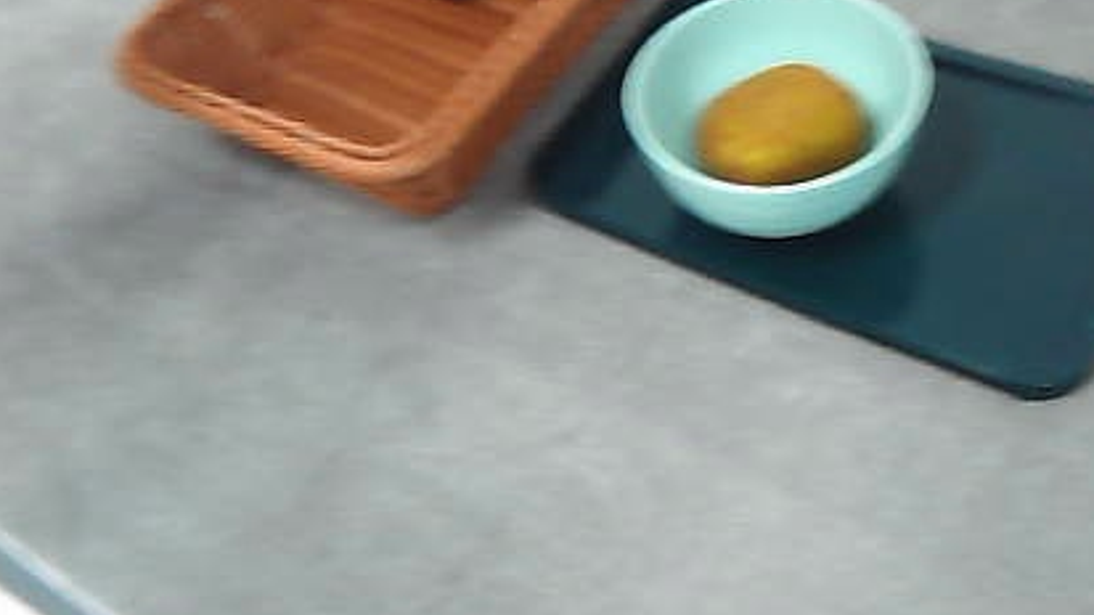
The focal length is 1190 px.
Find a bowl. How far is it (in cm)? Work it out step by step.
Position in the image: (825, 27)
Edges: (623, 111), (925, 111)
Span in the image = 925 - 623 = 302 px
Real span ≈ 12.1 cm
Depth = focal length × real span / span in the image = 1190 × 12.1 / 302 = 47.7 cm
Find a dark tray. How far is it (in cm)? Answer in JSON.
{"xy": [997, 266], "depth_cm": 49.2}
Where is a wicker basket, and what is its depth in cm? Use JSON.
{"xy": [300, 43], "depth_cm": 62.2}
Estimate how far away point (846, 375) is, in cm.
47.7
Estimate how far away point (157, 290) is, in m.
0.554
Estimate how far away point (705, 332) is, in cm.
49.8
